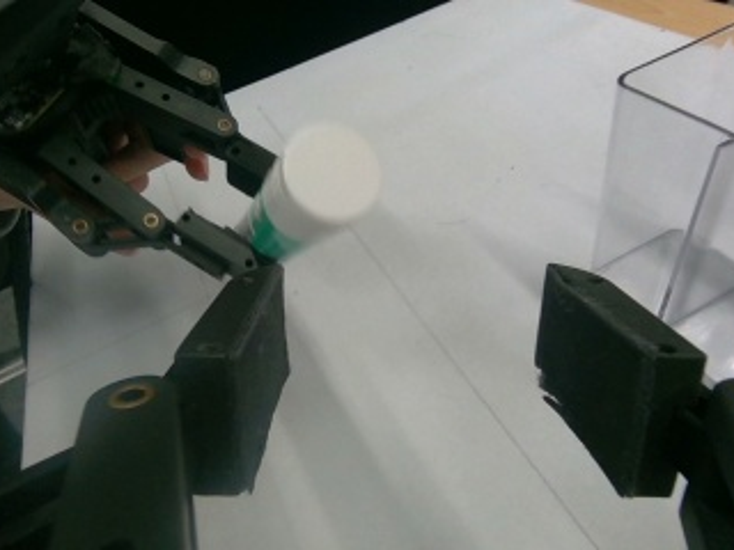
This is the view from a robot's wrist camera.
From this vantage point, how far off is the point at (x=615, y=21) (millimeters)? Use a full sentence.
The point at (x=615, y=21) appears at a camera distance of 402 millimeters.
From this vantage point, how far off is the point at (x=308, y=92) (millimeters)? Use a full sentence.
Looking through the camera, the point at (x=308, y=92) is about 427 millimeters away.
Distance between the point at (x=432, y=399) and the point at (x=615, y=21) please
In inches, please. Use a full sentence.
In the real scene, the point at (x=432, y=399) and the point at (x=615, y=21) are separated by 14.4 inches, point to point.
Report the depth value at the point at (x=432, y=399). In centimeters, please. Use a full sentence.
The estimated depth of the point at (x=432, y=399) from the camera is 21.3 centimeters.
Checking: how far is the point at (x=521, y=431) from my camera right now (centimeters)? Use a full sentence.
In this image, the depth of the point at (x=521, y=431) is roughly 19.5 centimeters.
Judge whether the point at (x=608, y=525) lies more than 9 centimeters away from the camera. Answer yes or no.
yes
